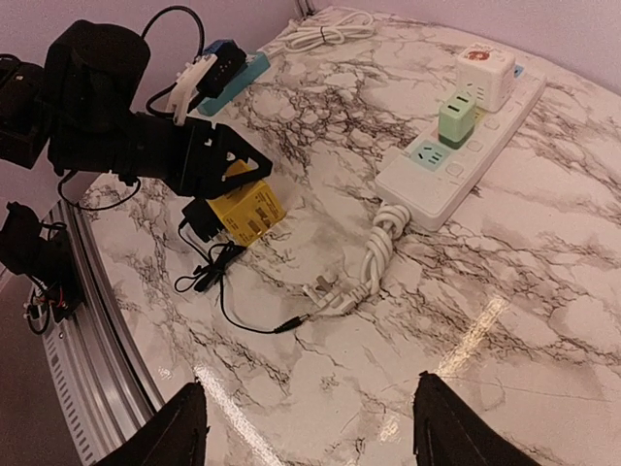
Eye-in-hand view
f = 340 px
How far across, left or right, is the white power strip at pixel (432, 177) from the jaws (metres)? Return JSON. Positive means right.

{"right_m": 0.127}

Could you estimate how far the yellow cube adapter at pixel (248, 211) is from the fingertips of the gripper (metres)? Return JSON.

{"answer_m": 0.261}

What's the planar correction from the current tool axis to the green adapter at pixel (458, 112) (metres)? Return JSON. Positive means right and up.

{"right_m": 0.149, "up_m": 0.065}

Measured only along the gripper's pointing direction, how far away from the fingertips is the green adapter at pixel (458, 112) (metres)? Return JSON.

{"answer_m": 0.242}

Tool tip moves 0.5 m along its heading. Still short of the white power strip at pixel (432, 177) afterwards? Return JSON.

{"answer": false}

